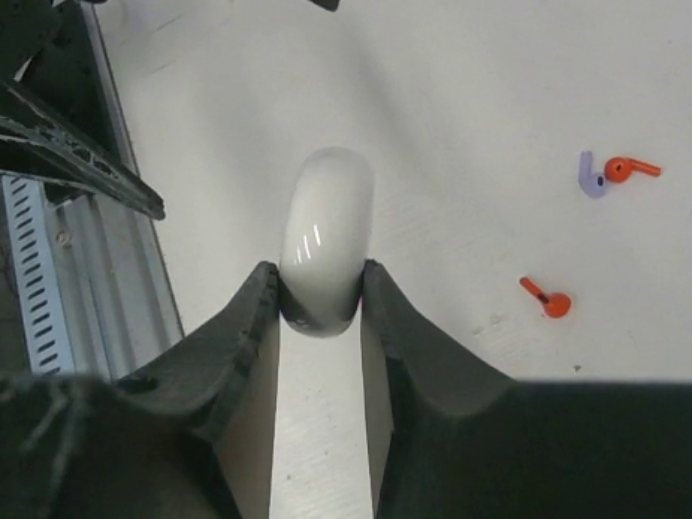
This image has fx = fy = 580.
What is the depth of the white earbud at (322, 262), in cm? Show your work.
Physical size ~ 4.5 cm
Endpoints: (310, 333), (342, 149)
Size in the image = sqrt((342 - 310)**2 + (333 - 149)**2) = 187 px
Distance = focal length * physical size / size in the image = 580 * 4.5 / 187 = 14.0 cm
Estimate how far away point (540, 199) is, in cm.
37.8
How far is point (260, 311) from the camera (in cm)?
10.6
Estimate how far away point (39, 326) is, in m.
0.456
